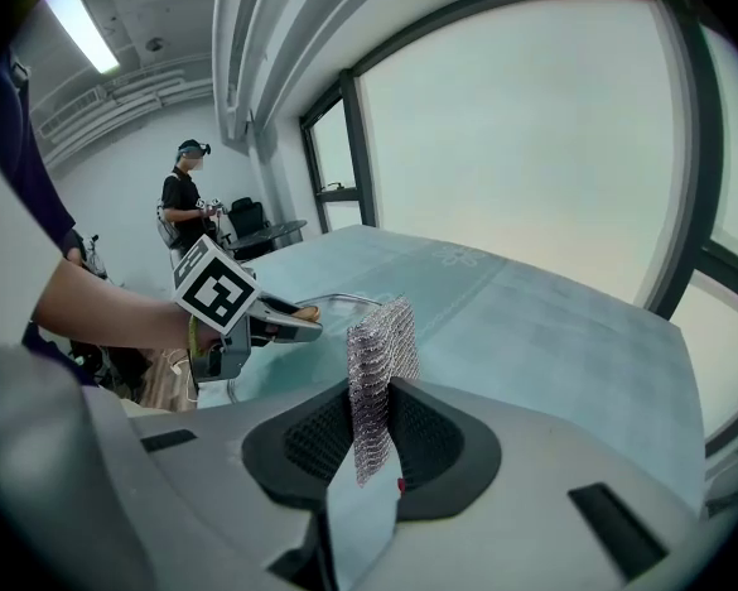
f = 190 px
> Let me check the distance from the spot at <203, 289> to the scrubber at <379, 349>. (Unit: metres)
0.164
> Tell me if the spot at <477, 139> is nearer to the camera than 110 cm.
yes
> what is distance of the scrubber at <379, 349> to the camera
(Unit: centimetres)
9.3
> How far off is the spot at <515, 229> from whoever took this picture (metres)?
0.675
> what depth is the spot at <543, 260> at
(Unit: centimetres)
62.9
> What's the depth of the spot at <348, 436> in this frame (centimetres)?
9.5
